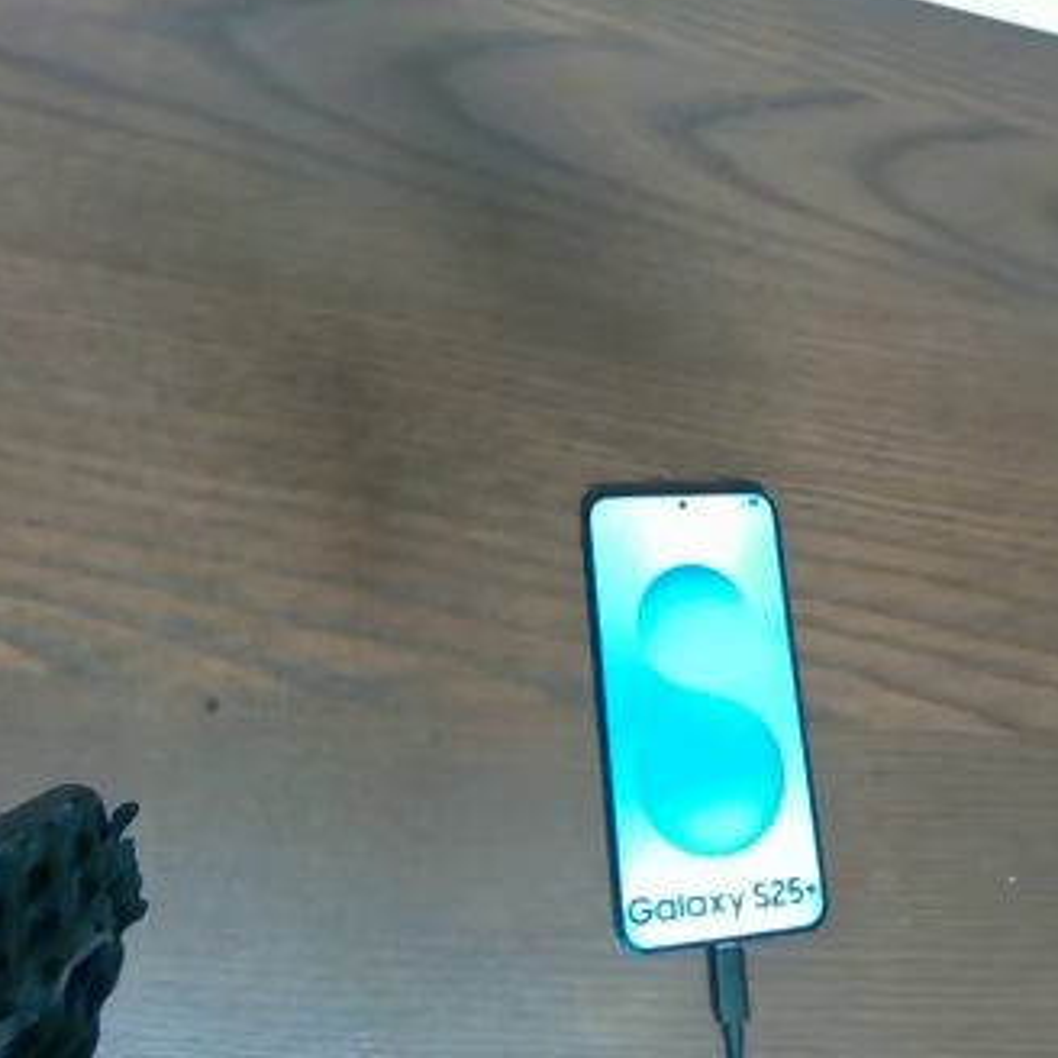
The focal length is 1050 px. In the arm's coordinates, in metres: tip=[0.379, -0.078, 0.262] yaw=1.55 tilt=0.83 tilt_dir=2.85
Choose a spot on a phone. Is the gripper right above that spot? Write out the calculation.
Phone: pixel (695, 669)
Spot straight below the gripper: (376, 838)
Gap right in the picture ≈ 0.106 m
Gap up in the picture ≈ 0.059 m
Picture right, in the arm's axes = (cos(yaw), sin(yaw)) = (cos(1.55), sin(1.55)) = (0.021, 1.000)
Picture up, in the arm's axes = (-sin(yaw), cos(yaw)) = (-1.000, 0.021)
Move = gap right × picture right + gap up × picture up = 0.106 × (0.021, 1.000) + 0.059 × (-1.000, 0.021) = (-0.057, 0.107) m
New position = tip + move = (0.379, -0.078) + (-0.057, 0.107) = (0.322, 0.029) m
Distance to move = √((-0.057)² + 0.107²) = 0.121 m
Lined up (within 0.02 m)? 0.121 ≥ 0.02, so no
